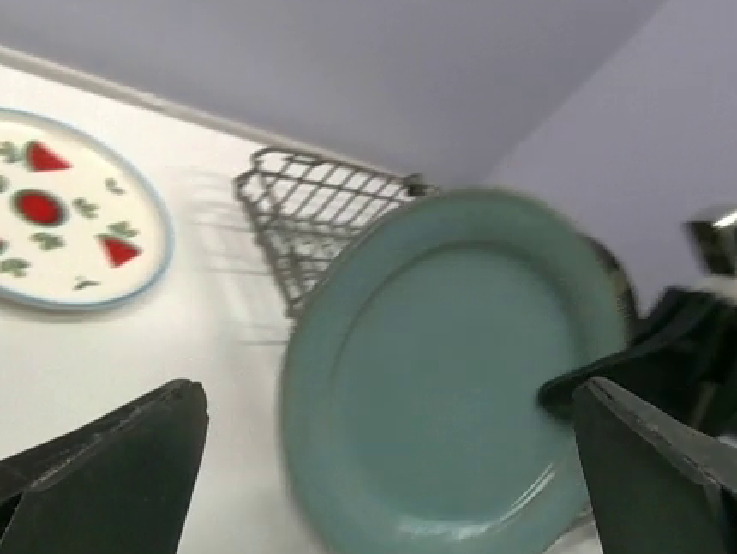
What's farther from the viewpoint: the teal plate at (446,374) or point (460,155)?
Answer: Point (460,155)
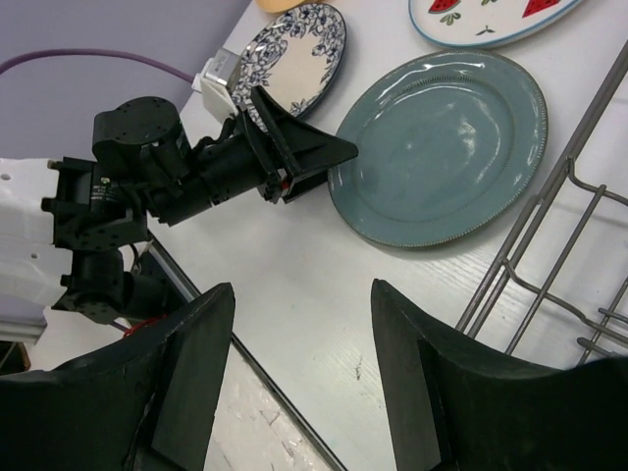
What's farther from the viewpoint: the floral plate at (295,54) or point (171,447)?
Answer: The floral plate at (295,54)
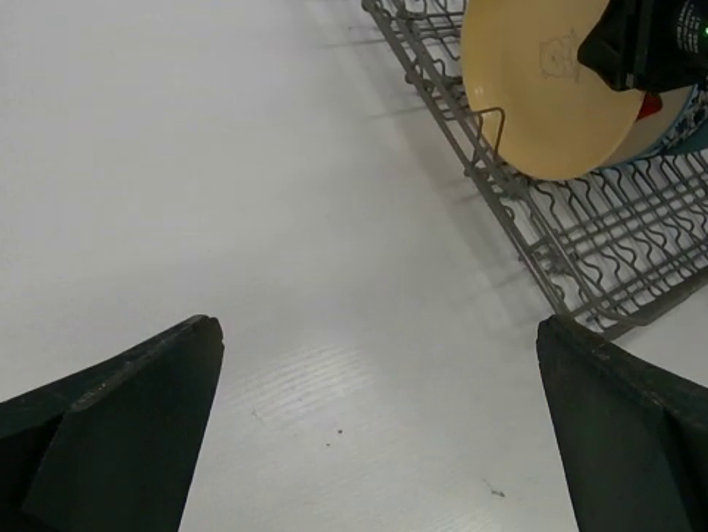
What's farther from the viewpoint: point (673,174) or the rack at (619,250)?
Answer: Point (673,174)
